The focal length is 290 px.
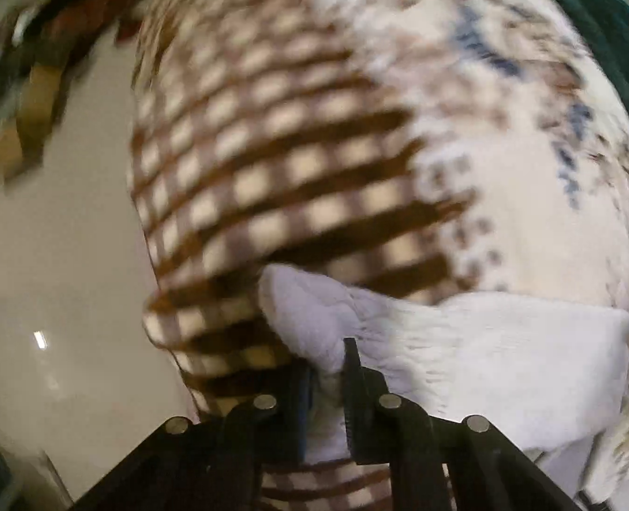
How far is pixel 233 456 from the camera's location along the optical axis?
0.169ft

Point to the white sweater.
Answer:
[486, 356]

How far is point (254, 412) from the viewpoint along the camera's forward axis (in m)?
0.068

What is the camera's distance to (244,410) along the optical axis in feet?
0.225

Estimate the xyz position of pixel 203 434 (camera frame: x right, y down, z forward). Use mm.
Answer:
(-30, 48, 62)

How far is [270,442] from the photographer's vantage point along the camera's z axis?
0.062m

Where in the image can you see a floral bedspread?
(531,116)

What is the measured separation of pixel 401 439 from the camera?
0.055m

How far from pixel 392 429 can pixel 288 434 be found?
2.8 centimetres

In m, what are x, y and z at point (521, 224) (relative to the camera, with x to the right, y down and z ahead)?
(0.117, -0.019, 0.130)

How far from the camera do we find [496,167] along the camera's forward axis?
133mm

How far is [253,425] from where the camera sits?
2.46 inches

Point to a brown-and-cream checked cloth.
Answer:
[275, 150]

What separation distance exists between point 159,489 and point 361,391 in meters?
0.065

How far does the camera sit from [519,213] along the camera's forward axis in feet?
0.427
